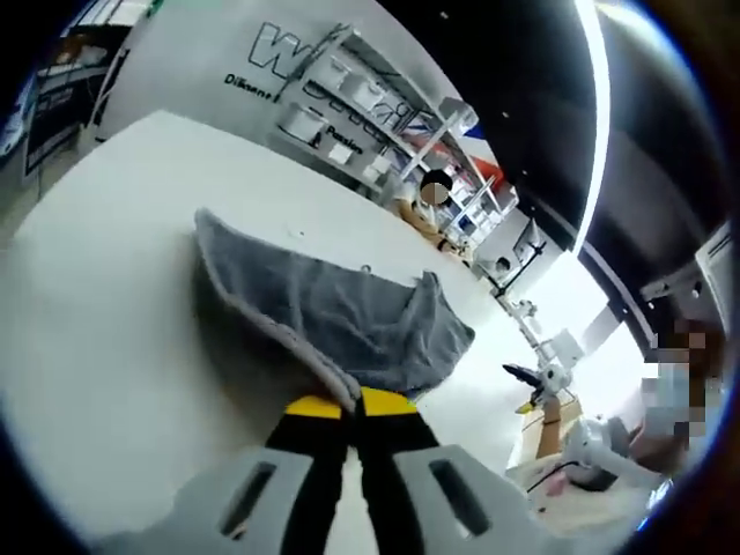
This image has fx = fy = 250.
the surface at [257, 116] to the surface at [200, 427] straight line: 2.27 m.
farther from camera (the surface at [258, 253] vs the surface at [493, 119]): The surface at [493, 119].
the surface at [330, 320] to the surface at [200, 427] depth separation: 0.18 m.
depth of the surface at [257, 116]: 1.62 m.
